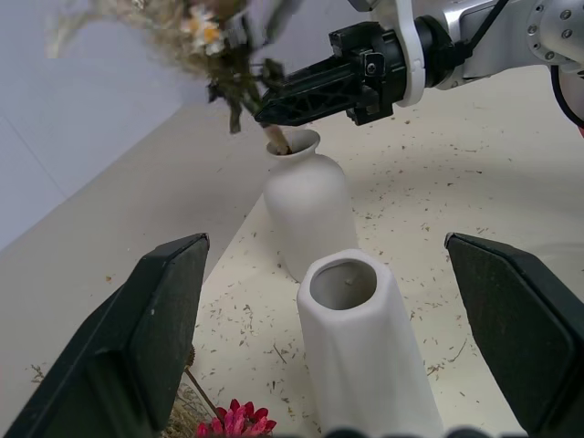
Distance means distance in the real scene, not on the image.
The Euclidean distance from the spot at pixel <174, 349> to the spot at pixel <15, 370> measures 37.5 centimetres.
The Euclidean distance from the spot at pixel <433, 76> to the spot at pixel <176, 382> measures 26.4 centimetres.
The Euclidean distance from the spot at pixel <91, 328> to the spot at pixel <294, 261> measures 26.8 centimetres.
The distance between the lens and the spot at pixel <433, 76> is 26.0 centimetres.
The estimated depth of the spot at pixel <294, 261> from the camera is 32.7 centimetres.
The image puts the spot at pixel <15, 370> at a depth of 34.0 centimetres.
